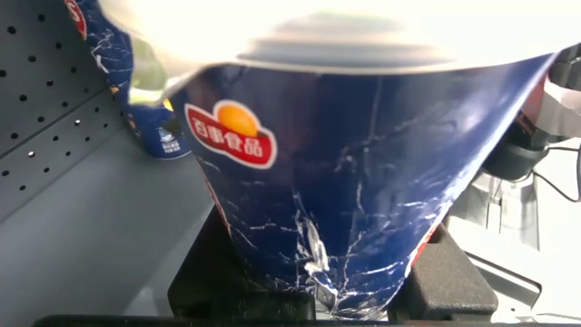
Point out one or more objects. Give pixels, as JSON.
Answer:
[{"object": "tube", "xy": [364, 182]}]

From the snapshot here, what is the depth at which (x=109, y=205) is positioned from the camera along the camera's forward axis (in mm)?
295

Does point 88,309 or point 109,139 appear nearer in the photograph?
point 88,309

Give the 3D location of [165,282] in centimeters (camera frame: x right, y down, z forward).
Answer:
(-10.8, 9.8, 25.7)

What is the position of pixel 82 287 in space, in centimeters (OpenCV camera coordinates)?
(-17.4, 10.0, 24.8)

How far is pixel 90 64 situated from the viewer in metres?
0.294

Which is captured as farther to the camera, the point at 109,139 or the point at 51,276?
the point at 109,139

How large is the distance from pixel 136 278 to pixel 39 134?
6.36 inches

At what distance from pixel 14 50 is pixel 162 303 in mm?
233

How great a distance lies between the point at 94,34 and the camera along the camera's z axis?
22.4 cm

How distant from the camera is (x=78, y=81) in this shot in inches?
11.39

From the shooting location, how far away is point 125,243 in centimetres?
27.4

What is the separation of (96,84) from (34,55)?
2.34 inches

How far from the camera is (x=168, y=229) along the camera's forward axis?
287 millimetres

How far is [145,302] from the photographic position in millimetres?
245

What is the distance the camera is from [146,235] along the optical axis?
281 millimetres

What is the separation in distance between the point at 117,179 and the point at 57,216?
6.1 cm
